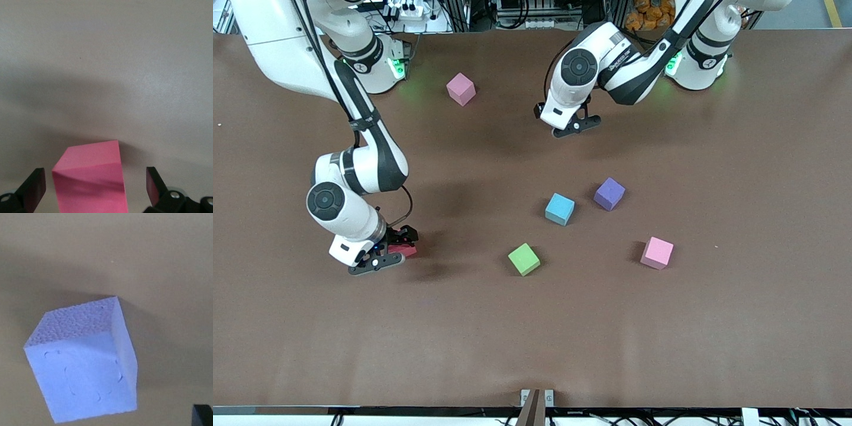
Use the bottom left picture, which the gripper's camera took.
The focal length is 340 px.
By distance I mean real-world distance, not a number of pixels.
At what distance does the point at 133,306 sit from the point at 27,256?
8.8 cm

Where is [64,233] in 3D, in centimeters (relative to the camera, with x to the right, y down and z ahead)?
(-3.0, -6.0, 23.7)

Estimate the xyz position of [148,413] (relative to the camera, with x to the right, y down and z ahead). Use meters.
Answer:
(0.040, 0.089, 0.332)

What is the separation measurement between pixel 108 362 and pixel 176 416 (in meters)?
0.146

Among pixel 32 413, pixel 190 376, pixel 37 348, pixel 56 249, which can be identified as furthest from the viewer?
pixel 32 413

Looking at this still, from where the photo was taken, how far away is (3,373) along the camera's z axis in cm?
31.8

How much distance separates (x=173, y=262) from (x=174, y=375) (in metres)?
0.108

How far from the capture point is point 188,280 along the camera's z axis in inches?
9.78

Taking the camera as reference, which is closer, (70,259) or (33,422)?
(70,259)

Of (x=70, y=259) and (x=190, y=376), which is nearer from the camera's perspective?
(x=70, y=259)

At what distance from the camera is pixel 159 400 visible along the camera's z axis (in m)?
0.321

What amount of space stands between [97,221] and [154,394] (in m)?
0.168

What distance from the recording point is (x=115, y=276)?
252 millimetres

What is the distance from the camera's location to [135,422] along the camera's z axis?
0.340m

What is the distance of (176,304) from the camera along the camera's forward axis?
0.261 metres

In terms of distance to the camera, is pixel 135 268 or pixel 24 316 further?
pixel 24 316

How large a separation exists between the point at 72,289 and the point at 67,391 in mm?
77

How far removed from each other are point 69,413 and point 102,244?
4.68 inches

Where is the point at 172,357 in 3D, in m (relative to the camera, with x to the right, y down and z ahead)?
(0.056, 0.032, 0.291)

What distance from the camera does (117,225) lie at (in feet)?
0.754

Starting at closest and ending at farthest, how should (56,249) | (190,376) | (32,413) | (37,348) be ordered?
1. (37,348)
2. (56,249)
3. (190,376)
4. (32,413)

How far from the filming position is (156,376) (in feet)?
0.997

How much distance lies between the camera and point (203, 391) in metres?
0.310
